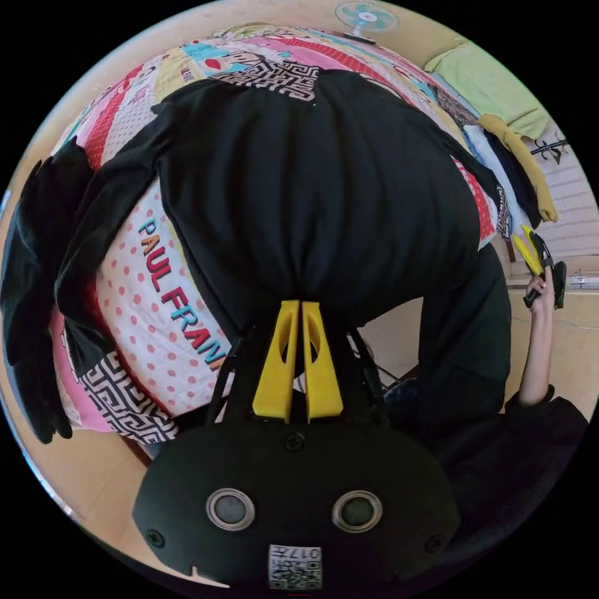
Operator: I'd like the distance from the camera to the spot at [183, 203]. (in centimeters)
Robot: 12.0 cm
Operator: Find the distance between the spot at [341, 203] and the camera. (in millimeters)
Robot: 153 mm
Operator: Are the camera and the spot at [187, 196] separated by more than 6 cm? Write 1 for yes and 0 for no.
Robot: 1
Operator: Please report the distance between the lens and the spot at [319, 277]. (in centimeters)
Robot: 16.1 cm
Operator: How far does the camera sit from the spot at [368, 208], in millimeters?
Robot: 160 mm
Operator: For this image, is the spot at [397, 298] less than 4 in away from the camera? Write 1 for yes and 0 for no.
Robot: 0
